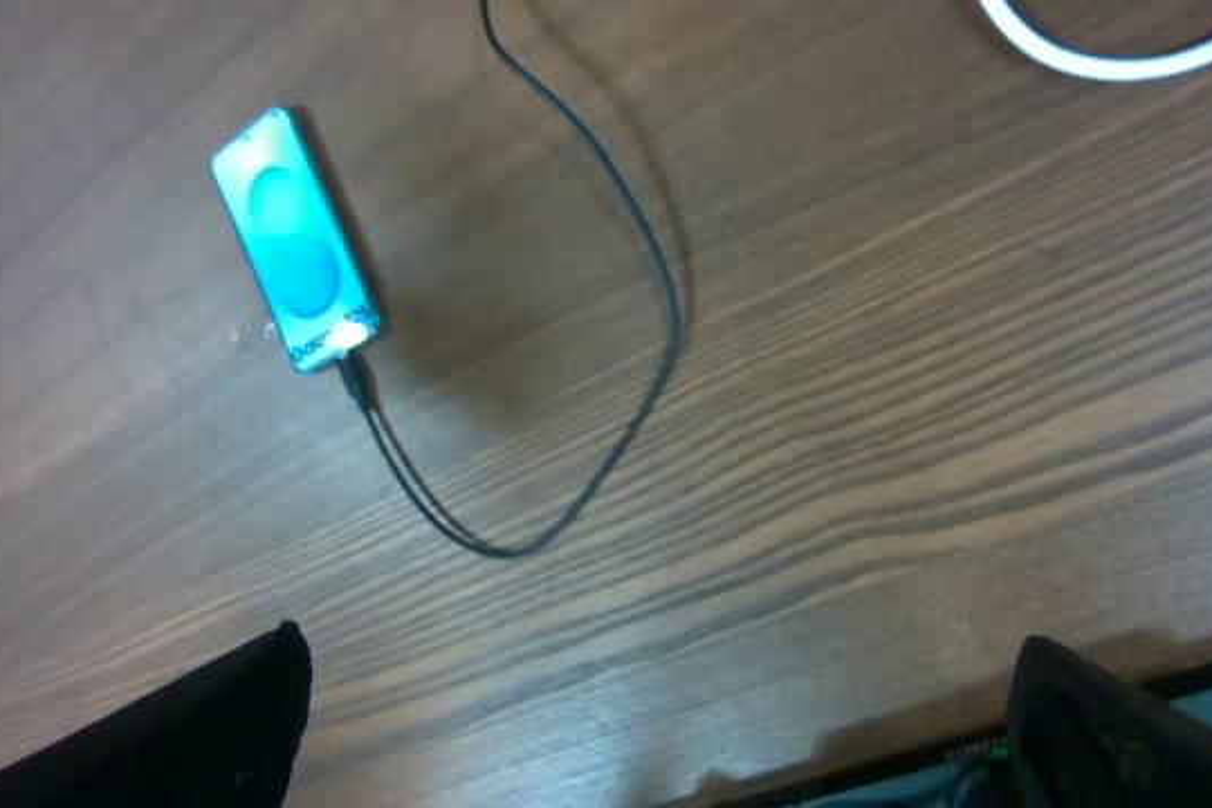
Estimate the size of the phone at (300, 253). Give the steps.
True size ~ 15.0 cm
Edge pixels: (246, 126), (343, 355)
Size in the image = sqrt((343 - 246)**2 + (355 - 126)**2) = 249 px
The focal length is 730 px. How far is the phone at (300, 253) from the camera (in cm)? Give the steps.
Distance = focal length * true size / size in the image = 730 * 15.0 / 249 = 44.0 cm
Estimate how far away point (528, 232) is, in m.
0.39
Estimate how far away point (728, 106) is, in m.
0.35
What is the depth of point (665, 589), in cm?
38.0
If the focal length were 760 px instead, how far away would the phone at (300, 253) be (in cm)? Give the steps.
Distance = focal length * true size / size in the image = 760 * 15.0 / 249 = 45.8 cm
